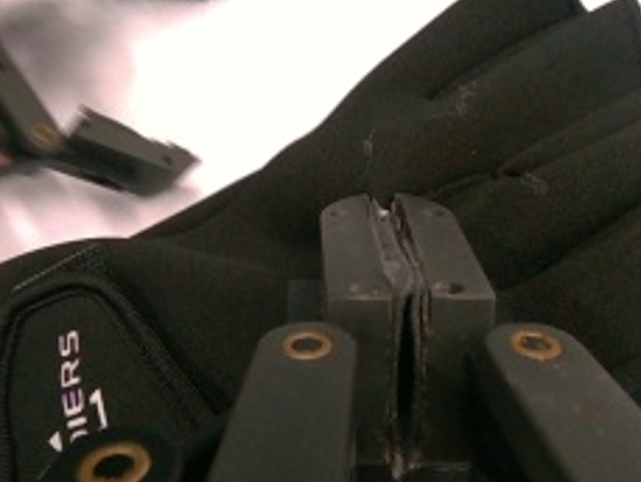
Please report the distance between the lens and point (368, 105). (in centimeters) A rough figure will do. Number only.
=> 17
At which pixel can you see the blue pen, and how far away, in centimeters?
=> No blue pen in this image
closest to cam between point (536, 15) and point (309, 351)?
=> point (309, 351)
